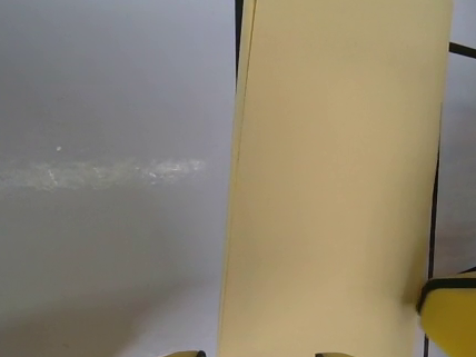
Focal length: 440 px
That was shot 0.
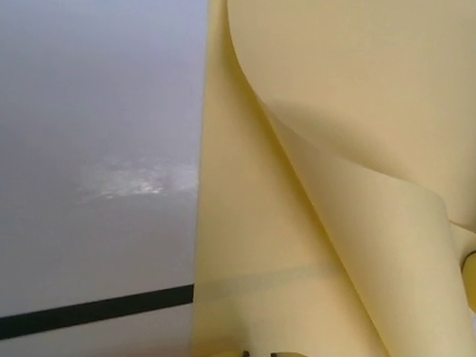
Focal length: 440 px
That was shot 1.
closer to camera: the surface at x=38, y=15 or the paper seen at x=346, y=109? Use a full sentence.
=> Of the surface at x=38, y=15 and the paper seen at x=346, y=109, the lower depth value goes to the surface at x=38, y=15.
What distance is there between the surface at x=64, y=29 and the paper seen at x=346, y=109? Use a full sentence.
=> The real-world distance between the surface at x=64, y=29 and the paper seen at x=346, y=109 is approximately 65 millimeters.
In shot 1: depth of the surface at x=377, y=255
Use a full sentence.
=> Along the camera's viewing axis, the surface at x=377, y=255 is 97 millimeters out.
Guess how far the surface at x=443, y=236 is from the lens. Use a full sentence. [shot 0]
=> The surface at x=443, y=236 appears at a camera distance of 185 millimeters.
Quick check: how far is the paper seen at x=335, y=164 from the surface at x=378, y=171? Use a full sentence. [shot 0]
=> The actual distance between the paper seen at x=335, y=164 and the surface at x=378, y=171 is close to 24 millimeters.
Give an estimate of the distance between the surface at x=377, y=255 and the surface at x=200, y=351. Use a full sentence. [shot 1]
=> Measured point to point, the surface at x=377, y=255 and the surface at x=200, y=351 are 44 millimeters apart.
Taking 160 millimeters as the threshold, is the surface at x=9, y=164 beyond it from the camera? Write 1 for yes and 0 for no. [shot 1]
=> 0
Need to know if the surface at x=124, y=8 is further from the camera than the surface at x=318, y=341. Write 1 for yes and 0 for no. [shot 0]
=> 0
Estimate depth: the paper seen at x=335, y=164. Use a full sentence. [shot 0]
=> The estimated depth of the paper seen at x=335, y=164 from the camera is 139 millimeters.
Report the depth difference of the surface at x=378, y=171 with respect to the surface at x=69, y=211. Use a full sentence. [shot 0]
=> Subtracting the depth of the surface at x=69, y=211 from that of the surface at x=378, y=171 gives 63 millimeters.
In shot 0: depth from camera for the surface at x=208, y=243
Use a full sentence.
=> Looking through the camera, the surface at x=208, y=243 is about 112 millimeters away.
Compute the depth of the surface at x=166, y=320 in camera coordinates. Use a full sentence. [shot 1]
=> The surface at x=166, y=320 lies at roughly 87 millimeters from the camera.
